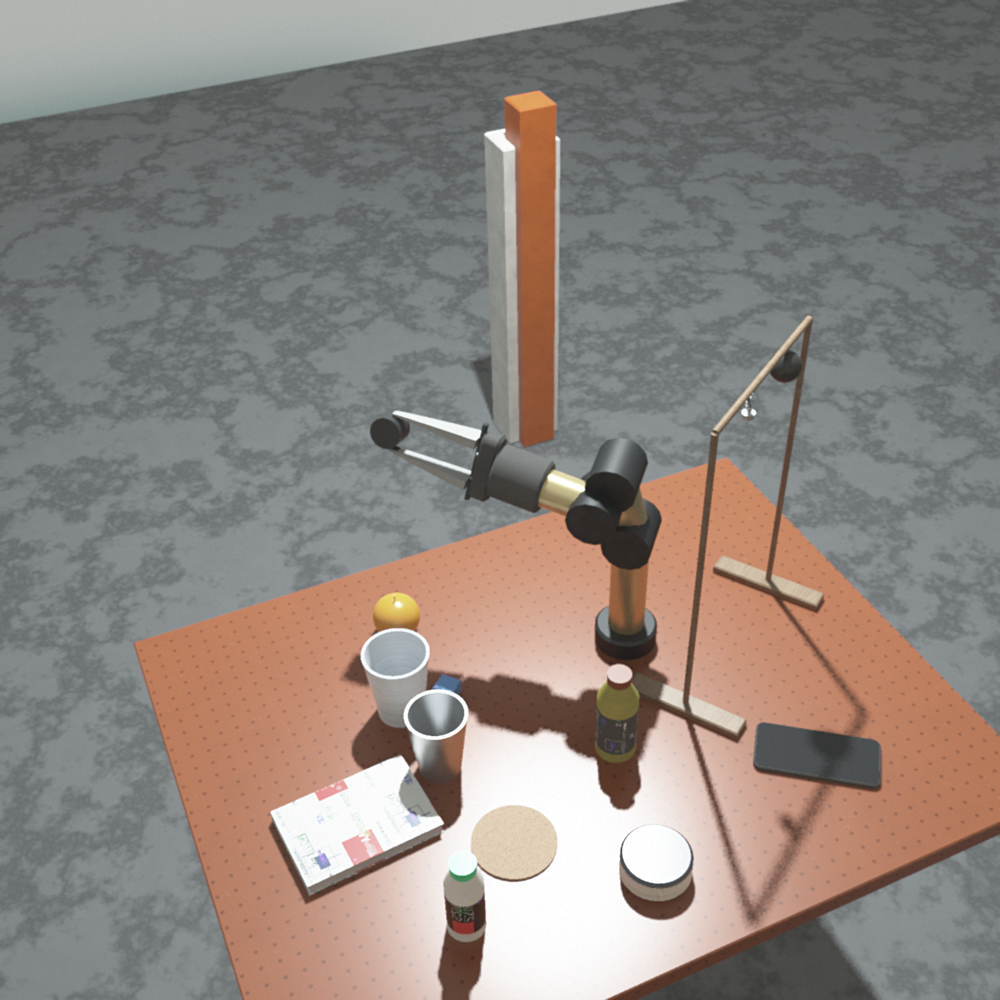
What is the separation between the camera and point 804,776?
153.7 cm

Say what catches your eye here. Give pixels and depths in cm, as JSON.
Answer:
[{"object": "coaster", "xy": [514, 842], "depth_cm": 147.3}]

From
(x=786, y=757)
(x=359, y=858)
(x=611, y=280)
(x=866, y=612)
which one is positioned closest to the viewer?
(x=359, y=858)

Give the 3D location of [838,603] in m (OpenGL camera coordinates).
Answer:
(0.484, -0.148, -1.774)

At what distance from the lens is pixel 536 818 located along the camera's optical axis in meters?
1.50

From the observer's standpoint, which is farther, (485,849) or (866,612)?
(866,612)

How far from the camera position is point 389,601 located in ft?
5.62

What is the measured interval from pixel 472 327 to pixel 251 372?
2.242 feet

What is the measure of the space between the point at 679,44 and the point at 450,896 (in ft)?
16.55

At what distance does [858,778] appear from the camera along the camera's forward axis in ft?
5.01

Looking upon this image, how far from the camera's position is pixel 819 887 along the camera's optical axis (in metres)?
1.42

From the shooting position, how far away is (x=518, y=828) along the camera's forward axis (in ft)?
4.88

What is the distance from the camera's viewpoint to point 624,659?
1.69 meters

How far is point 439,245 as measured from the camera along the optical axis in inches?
165.97

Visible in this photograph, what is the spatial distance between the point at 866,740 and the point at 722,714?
18.2cm

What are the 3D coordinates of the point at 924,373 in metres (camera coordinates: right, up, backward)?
(1.218, 0.363, -3.561)

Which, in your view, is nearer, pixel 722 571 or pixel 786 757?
pixel 786 757

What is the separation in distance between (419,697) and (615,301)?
2.58m
